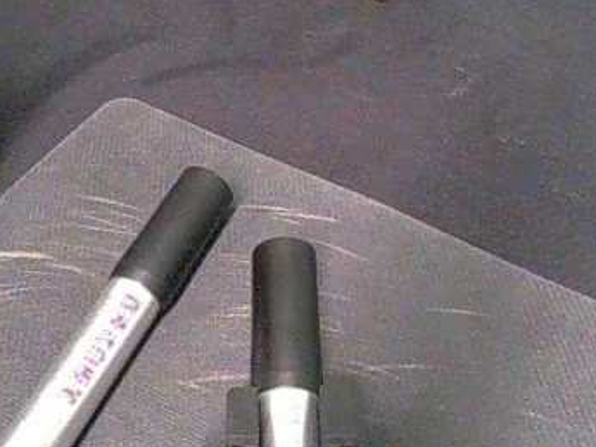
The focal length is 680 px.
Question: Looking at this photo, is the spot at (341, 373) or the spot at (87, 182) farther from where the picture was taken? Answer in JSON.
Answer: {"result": "spot at (87, 182)"}

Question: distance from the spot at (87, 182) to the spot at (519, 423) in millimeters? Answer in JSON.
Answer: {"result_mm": 157}

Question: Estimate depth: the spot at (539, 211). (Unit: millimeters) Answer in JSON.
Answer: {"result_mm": 237}

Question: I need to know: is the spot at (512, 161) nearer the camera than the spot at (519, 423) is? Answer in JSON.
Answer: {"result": false}

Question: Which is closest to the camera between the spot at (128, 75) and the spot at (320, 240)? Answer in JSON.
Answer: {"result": "spot at (320, 240)"}

